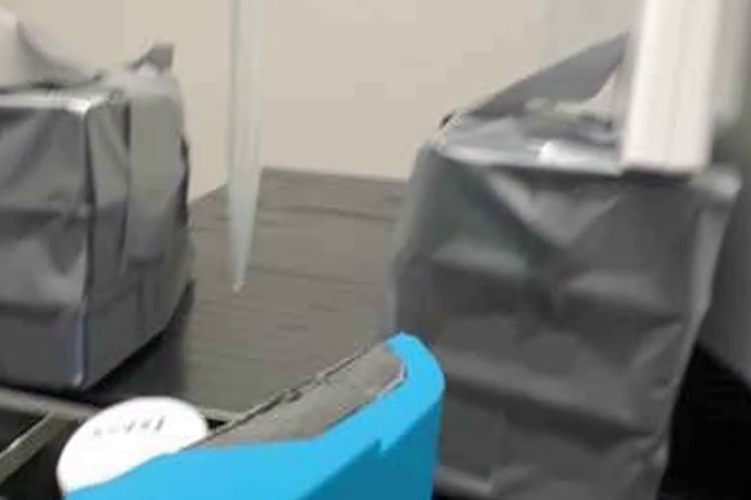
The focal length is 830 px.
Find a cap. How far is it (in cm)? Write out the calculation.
Position in the image: (131, 443)
Opposite edges: (59, 465), (193, 408)
Apparent size = √((193 − 59)² + (465 − 408)²) = 146 px
True size ≈ 3.8 cm
Depth = focal length × true size / apparent size = 830 × 3.8 / 146 = 21.6 cm
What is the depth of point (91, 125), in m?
0.304
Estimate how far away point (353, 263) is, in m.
0.519
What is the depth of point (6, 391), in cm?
34.0
